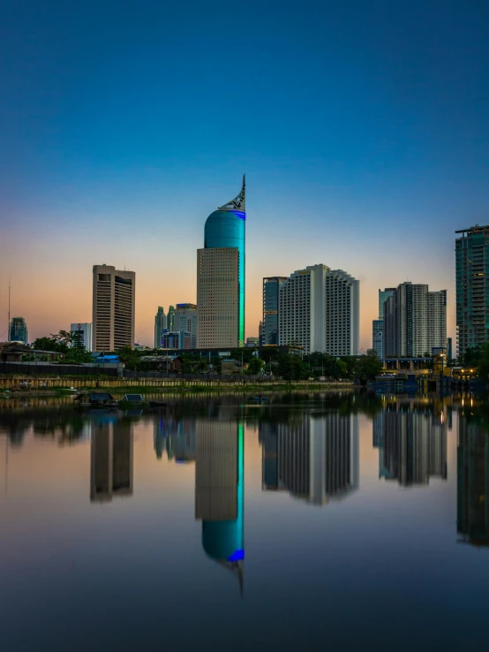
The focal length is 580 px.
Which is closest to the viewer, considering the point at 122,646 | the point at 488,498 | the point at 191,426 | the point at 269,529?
the point at 122,646

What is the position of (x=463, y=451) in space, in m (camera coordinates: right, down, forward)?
(12.37, 7.10, 32.53)

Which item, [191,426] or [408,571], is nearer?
[408,571]

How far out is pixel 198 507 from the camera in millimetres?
18859

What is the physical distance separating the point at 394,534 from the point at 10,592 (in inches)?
393

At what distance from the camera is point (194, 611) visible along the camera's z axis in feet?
35.4

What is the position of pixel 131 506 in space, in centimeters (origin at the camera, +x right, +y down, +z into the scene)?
(-372, 591, 1889)

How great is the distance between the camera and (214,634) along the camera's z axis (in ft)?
32.5

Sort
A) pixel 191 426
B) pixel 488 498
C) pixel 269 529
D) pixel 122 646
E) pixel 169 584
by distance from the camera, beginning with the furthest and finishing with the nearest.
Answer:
pixel 191 426 > pixel 488 498 > pixel 269 529 > pixel 169 584 > pixel 122 646

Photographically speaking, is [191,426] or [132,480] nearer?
[132,480]

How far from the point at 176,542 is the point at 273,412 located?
50107 millimetres

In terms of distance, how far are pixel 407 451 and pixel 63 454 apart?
19.3 m

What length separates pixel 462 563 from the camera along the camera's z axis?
539 inches

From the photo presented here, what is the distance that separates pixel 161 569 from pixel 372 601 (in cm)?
465

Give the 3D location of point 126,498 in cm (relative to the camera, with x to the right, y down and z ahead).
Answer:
(-410, 601, 2008)

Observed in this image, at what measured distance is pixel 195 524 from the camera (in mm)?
16766

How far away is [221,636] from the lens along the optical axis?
32.3 feet

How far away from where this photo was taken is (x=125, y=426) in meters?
45.3

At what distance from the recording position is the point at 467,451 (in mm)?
32688

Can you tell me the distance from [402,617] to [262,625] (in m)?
2.65

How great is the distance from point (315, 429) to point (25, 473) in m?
25.3

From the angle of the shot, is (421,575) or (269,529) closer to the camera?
(421,575)

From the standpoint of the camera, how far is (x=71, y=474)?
24219 mm
